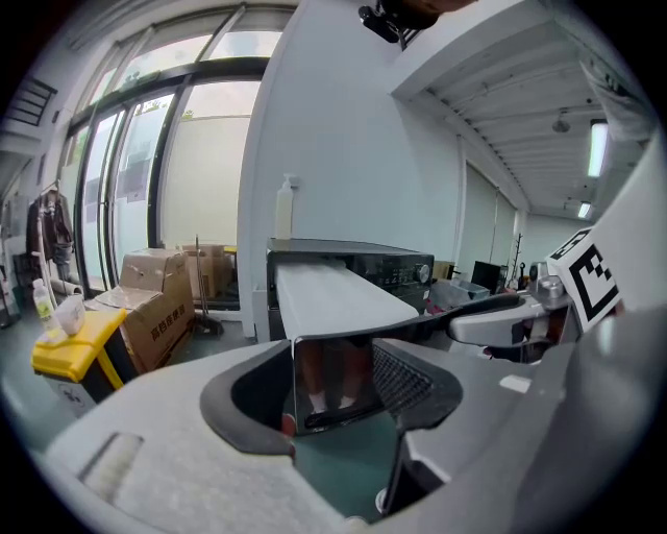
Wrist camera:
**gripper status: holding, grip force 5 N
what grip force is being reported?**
The reported grip force is 5 N.

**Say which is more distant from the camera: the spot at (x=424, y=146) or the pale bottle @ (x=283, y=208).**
The spot at (x=424, y=146).

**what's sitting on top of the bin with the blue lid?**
The lid is yellow; a white container and a bottle are on it.

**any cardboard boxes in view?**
Yes, there are cardboard boxes on the left by the glass doors.

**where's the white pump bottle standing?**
on top of the black machine against the wall

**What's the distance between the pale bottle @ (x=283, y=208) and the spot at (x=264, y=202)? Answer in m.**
0.47 m.

